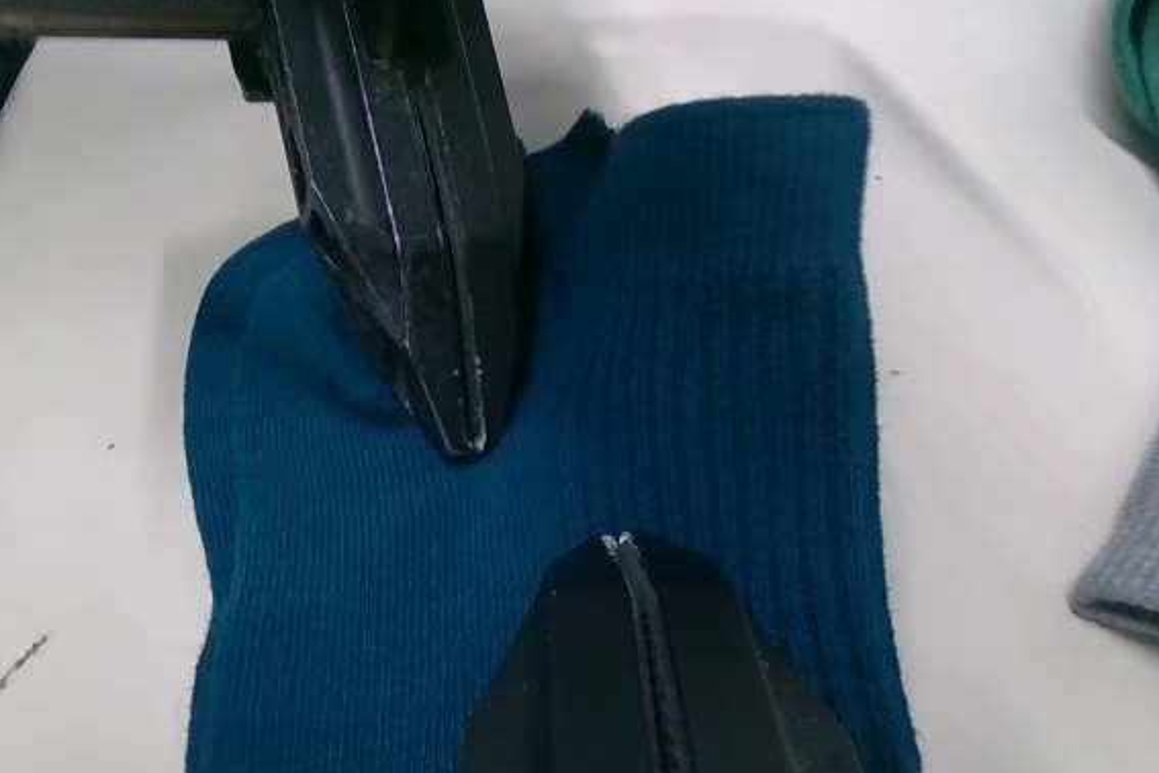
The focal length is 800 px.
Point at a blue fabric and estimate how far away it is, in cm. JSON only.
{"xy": [693, 410], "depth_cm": 10.2}
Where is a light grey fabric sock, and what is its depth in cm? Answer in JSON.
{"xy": [1143, 585], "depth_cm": 10.3}
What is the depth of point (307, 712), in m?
0.09
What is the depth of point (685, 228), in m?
0.10
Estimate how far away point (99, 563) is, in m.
0.12
